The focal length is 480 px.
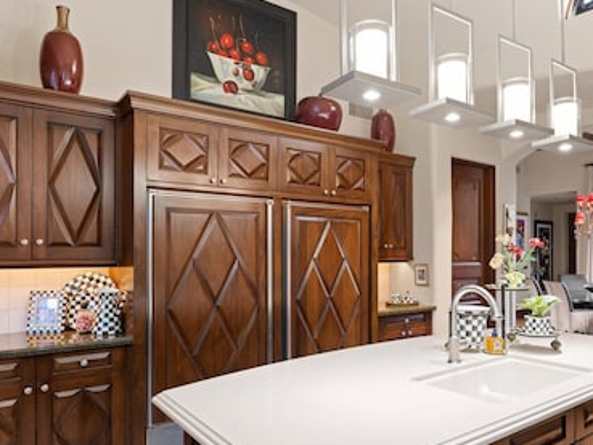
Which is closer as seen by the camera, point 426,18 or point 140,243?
point 140,243

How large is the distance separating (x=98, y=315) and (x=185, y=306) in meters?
0.53

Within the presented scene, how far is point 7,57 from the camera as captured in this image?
3293 mm

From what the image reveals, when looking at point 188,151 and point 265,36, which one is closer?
point 188,151

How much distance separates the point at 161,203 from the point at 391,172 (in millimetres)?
2418

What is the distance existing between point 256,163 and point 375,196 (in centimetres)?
116

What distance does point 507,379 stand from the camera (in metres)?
1.95

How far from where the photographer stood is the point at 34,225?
117 inches

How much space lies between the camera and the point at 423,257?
189 inches

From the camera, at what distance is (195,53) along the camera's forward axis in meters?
3.90

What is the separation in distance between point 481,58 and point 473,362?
11.1 ft

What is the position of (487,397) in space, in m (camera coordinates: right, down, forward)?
(0.73, 0.66, 1.71)

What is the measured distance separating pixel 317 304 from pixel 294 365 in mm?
1640

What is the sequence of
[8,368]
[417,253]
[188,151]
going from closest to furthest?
1. [8,368]
2. [188,151]
3. [417,253]

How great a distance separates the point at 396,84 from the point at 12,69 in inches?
110

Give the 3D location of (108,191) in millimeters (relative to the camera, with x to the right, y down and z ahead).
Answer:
(-1204, -190, 3216)

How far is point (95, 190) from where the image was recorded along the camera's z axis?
3181 millimetres

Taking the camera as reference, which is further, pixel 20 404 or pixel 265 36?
pixel 265 36

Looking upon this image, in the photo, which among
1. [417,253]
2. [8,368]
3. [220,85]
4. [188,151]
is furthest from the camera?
[417,253]

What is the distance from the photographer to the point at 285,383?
175 centimetres

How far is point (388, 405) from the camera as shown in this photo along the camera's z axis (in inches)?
57.4

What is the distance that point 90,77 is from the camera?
11.6 ft

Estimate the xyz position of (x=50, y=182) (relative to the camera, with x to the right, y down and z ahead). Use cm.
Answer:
(-147, -23, 304)
